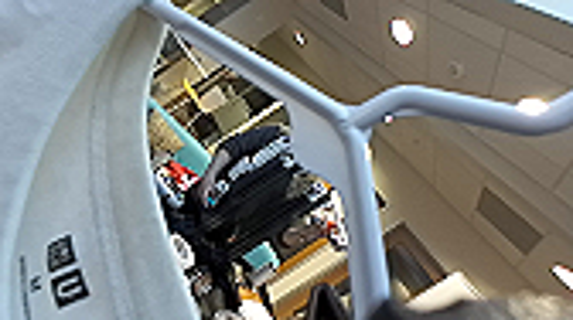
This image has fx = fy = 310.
Estimate depth: the point at [254, 25].
[1] 3.66 meters
[2] 7.38 meters
[3] 1.81 meters
[1] 3.66 meters
